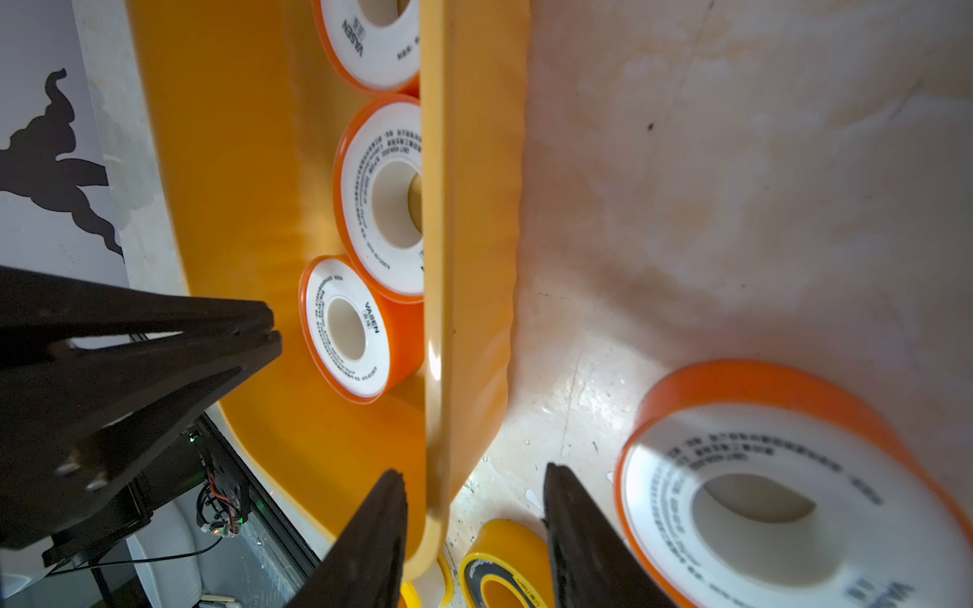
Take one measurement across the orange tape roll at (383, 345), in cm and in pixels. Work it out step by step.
Actual size ~ 7.0 cm
Opposite edges: (299, 297), (414, 372)
Size in pixels = sqrt((414 - 299)**2 + (372 - 297)**2) = 137 px
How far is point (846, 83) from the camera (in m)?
0.08
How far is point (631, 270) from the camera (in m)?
0.12
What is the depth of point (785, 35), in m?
0.08
